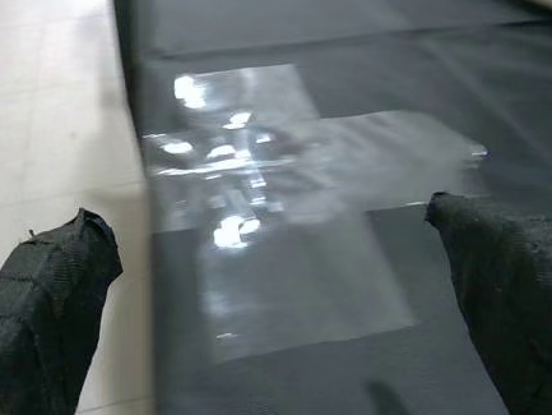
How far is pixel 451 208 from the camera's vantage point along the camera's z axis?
0.100 meters

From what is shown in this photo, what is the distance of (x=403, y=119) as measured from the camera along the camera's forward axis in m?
0.224

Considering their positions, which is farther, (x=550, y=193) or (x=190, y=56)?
(x=190, y=56)

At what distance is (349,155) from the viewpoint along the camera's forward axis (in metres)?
0.205

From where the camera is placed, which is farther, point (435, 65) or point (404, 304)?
point (435, 65)

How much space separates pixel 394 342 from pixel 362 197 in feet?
0.192

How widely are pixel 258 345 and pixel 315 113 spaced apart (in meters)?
0.118

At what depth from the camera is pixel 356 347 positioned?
0.144m

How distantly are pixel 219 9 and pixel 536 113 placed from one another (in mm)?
186

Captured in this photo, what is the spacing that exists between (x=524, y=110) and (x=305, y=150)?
10.2cm

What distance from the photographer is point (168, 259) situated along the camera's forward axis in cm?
16.6

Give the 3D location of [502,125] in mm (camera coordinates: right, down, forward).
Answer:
(96, -35, 222)

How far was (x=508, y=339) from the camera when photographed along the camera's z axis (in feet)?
0.268

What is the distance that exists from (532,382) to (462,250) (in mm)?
26

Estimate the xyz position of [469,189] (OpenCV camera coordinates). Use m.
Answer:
(0.070, -0.007, 0.192)

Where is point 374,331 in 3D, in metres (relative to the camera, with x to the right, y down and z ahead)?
(0.027, 0.034, 0.148)

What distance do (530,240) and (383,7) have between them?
0.269 meters

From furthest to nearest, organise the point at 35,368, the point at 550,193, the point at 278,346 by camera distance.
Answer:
the point at 550,193 > the point at 278,346 > the point at 35,368

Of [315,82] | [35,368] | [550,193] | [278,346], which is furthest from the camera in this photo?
[315,82]

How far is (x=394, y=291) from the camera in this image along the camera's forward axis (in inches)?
6.22

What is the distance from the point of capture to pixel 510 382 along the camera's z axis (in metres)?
0.082

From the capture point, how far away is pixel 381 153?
20.6 cm

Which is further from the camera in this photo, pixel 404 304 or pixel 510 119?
pixel 510 119
